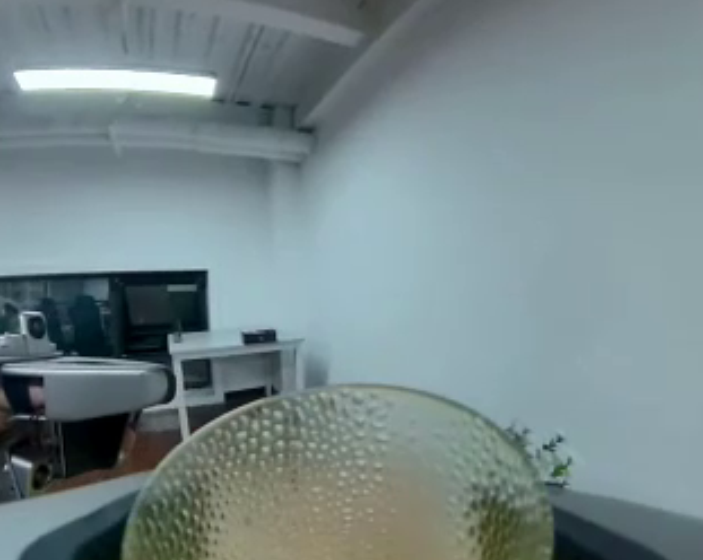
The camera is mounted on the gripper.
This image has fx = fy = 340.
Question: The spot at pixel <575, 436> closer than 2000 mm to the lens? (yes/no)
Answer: Yes.

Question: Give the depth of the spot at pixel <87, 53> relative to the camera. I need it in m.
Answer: 1.663 m.

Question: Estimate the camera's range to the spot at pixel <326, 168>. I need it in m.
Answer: 2.287 m.

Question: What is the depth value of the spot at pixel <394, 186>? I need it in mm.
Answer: 1651 mm.

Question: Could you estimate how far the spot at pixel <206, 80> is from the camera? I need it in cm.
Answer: 153.2 cm.

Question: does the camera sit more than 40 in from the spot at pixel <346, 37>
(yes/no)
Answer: Yes.

